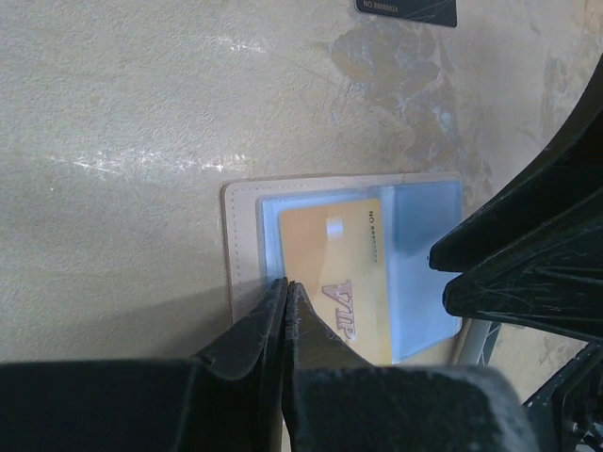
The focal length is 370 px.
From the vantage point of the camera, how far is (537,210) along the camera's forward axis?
0.535 ft

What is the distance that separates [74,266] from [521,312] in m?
0.159

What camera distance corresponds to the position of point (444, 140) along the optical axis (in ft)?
0.723

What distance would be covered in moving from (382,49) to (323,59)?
0.134 ft

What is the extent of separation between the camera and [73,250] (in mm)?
112

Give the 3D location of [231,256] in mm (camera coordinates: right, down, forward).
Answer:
(-29, 11, 141)

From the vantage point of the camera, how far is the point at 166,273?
12.9cm

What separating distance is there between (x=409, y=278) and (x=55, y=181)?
0.161 meters

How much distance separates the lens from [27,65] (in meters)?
0.102

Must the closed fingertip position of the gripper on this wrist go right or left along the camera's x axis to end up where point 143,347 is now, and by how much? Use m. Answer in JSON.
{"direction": "left", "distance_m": 0.048}

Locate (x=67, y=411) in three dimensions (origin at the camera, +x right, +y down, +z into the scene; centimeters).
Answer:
(-2.0, 1.5, 3.0)

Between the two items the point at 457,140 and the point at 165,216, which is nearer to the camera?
the point at 165,216

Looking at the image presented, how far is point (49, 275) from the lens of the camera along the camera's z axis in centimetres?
10.8

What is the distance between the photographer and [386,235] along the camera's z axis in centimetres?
18.5

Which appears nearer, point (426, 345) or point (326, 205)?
point (326, 205)

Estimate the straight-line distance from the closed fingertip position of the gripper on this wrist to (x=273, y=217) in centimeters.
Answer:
3.0

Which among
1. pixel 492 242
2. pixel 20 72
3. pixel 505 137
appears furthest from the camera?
pixel 505 137

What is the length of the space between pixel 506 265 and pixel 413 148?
92 mm

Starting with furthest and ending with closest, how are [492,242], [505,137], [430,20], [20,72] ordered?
[505,137]
[430,20]
[492,242]
[20,72]

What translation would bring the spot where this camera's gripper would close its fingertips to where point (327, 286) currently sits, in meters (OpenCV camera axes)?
(0.017, 0.001, 0.015)

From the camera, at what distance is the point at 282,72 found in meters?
0.151

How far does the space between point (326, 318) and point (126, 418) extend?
5.41 inches

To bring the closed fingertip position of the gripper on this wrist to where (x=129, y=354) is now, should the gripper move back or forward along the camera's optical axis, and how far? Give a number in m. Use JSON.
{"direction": "back", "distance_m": 0.025}

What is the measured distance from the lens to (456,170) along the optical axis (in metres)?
0.230

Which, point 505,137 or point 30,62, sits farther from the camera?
point 505,137

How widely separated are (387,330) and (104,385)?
170 millimetres

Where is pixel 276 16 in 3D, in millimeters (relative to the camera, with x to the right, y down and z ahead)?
(-13, -86, 147)
